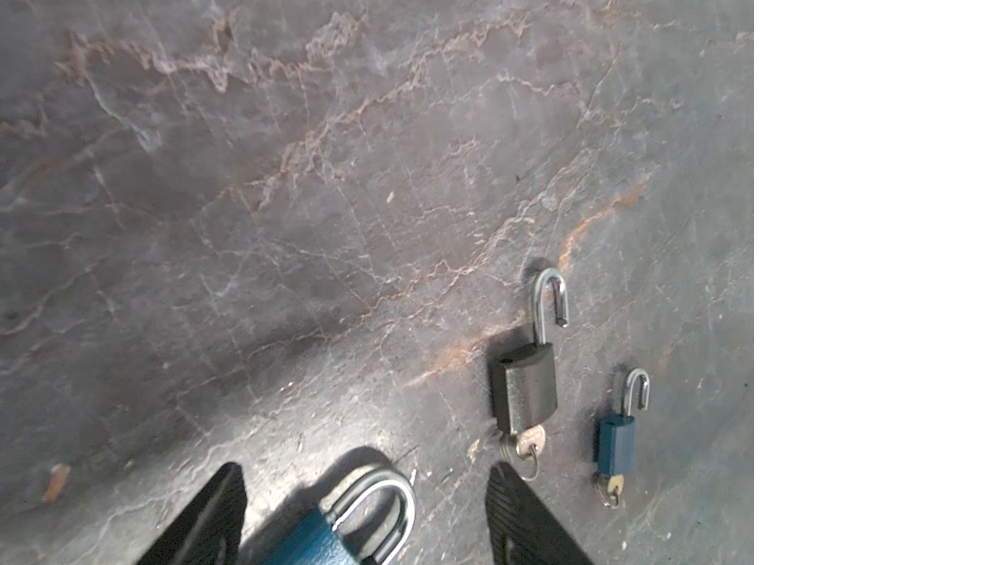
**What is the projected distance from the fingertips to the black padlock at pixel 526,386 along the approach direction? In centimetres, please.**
approximately 5.5cm

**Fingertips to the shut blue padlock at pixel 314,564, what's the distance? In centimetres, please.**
approximately 4.0cm

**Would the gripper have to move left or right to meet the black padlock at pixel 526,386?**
right

